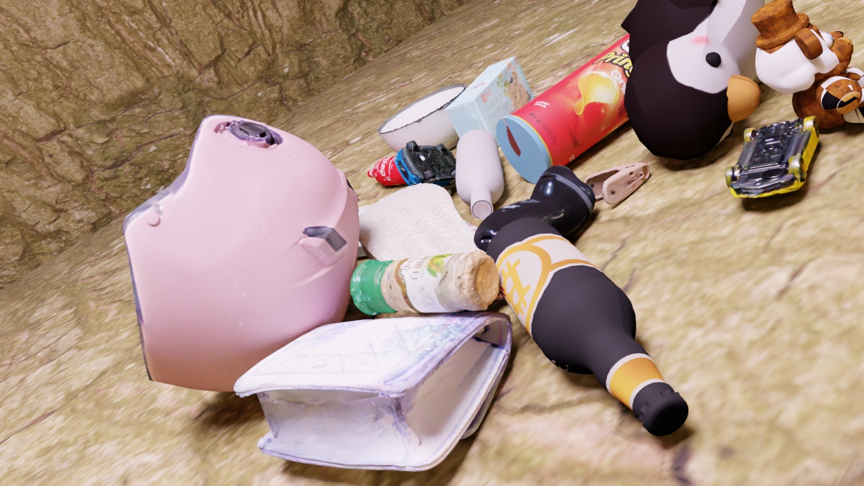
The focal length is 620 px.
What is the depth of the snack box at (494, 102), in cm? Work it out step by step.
Edges: (522, 69), (457, 135)
Physical size across the line of sight ≈ 13.2 cm
Size in pixels = √((522 − 457)² + (135 − 69)²) = 93 px
Distance = focal length × physical size / size in pixels = 620 × 13.2 / 93 = 88.0 cm
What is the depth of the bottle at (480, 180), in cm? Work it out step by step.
Edges: (481, 129), (481, 220)
Physical size across the line of sight ≈ 10.1 cm
Size in pixels = 220 − 129 = 91 px
Distance = focal length × physical size / size in pixels = 620 × 10.1 / 91 = 68.8 cm
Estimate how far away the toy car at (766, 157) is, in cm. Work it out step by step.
Edges: (727, 168), (809, 168)
Physical size across the line of sight ≈ 5.9 cm
Size in pixels = 809 − 727 = 82 px
Distance = focal length × physical size / size in pixels = 620 × 5.9 / 82 = 44.6 cm
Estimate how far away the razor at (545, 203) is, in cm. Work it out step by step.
Edges: (479, 249), (574, 173)
Physical size across the line of sight ≈ 9.8 cm
Size in pixels = √((574 − 479)² + (249 − 173)²) = 122 px
Distance = focal length × physical size / size in pixels = 620 × 9.8 / 122 = 49.8 cm
